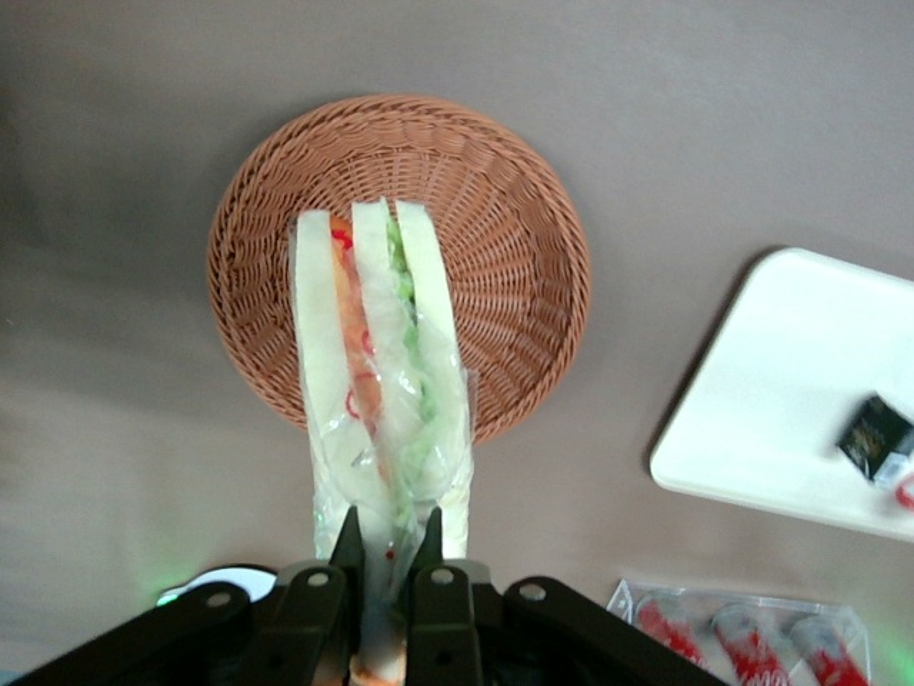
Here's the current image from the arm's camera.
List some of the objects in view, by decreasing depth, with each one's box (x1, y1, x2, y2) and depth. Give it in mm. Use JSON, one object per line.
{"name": "red soda can", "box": [790, 616, 868, 686], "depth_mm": 670}
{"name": "clear plastic container", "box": [607, 579, 871, 686], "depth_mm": 669}
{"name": "red soda can", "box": [713, 605, 791, 686], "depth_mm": 654}
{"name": "red soda can", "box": [636, 593, 707, 670], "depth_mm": 643}
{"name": "black packet", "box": [837, 394, 914, 487], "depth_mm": 531}
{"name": "white tray", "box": [651, 249, 914, 542], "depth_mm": 513}
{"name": "brown wicker basket", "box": [209, 96, 590, 443], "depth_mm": 449}

